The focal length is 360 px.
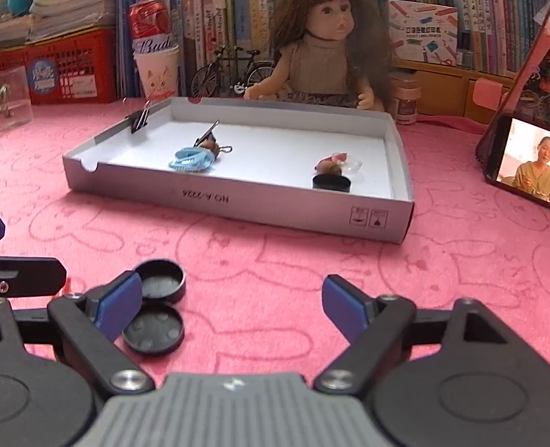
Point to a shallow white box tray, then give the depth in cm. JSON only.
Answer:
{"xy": [264, 202], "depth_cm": 25.9}

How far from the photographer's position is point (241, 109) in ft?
1.494

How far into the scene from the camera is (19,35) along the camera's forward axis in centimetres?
55.3

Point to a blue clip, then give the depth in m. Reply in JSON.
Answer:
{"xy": [191, 160], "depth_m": 0.333}

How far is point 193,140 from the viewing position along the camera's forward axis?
1.357 ft

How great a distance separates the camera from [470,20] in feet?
1.466

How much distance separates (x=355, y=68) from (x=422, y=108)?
0.480ft

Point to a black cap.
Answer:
(330, 182)

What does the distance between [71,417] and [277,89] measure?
0.508 m

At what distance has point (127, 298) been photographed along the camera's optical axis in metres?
0.108

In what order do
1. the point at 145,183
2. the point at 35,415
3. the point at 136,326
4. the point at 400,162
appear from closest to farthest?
the point at 35,415 < the point at 136,326 < the point at 145,183 < the point at 400,162

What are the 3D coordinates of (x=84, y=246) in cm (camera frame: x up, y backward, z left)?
(-1.9, -23.6, 13.9)

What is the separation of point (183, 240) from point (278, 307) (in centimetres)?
8.9

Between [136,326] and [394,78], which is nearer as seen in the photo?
[136,326]

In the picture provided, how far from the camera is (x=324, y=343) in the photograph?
181 mm

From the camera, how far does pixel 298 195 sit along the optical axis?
0.250 metres

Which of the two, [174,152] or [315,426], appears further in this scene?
[174,152]

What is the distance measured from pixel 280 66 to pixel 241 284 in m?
0.384

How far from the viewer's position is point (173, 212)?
279 mm

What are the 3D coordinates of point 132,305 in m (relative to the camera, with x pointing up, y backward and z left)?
(-0.029, -0.112, 0.047)
